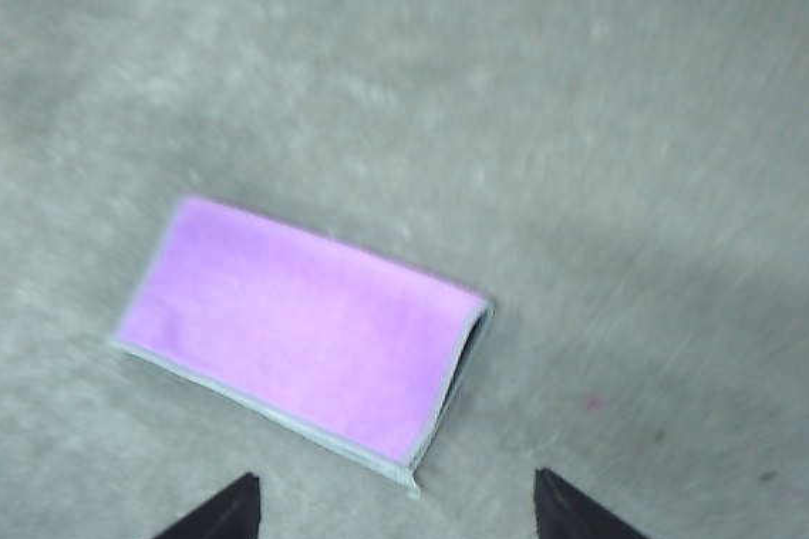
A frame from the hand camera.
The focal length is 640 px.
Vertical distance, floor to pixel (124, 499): 0.0 centimetres
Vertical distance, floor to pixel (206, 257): 1.7 centimetres
